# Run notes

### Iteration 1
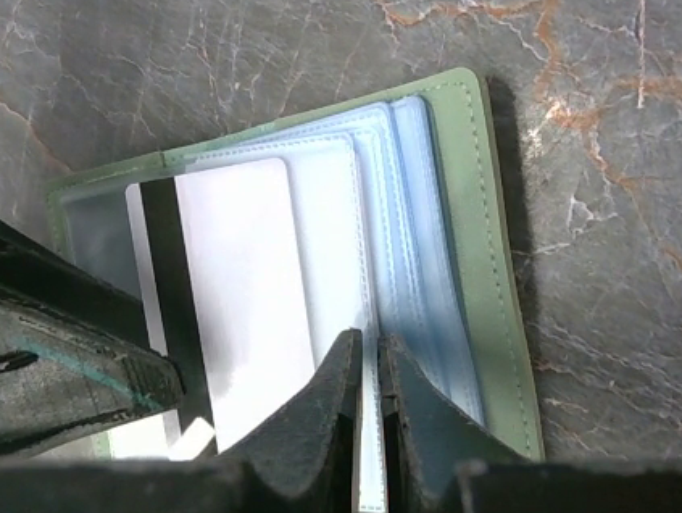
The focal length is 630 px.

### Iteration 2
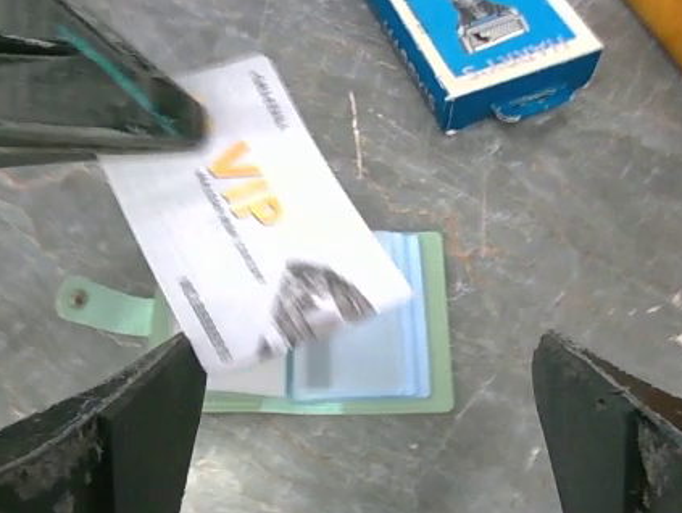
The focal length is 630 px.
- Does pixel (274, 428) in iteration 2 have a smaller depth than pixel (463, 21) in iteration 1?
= No.
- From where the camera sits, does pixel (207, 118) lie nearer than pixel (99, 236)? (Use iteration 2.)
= Yes.
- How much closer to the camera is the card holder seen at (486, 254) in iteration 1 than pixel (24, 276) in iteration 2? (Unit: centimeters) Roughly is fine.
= 23
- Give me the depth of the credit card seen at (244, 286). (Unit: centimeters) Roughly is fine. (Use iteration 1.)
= 17
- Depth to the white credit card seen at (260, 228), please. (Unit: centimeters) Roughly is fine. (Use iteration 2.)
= 16
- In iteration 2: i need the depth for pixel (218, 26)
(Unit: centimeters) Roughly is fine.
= 44
